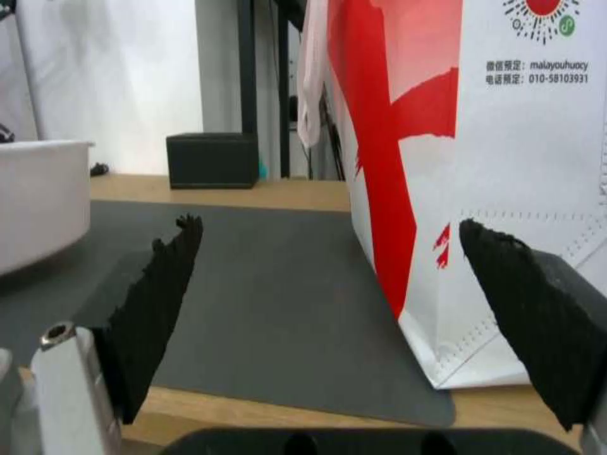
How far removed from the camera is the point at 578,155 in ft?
0.622

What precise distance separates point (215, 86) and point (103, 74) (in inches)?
12.36

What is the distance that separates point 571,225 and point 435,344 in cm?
10.2

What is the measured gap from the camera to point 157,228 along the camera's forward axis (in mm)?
521

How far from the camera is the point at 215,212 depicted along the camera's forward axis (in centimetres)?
58.3

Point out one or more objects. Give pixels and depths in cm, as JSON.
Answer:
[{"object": "bag", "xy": [506, 158], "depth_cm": 19.2}]

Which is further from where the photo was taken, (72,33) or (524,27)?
(72,33)

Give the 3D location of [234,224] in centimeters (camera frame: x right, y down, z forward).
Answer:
(-11.8, -0.2, 52.0)

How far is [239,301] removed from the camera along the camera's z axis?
1.062 ft

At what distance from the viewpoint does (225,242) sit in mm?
455

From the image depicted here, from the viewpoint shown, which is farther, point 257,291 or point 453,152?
point 257,291

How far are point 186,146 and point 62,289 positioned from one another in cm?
42.1

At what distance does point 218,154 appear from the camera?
2.385 ft

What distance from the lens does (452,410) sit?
0.206 metres

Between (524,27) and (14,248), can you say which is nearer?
(524,27)

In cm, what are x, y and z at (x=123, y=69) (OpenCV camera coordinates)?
(-51.2, -33.2, 86.9)

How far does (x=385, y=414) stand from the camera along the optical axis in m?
0.204

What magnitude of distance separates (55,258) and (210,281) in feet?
0.791
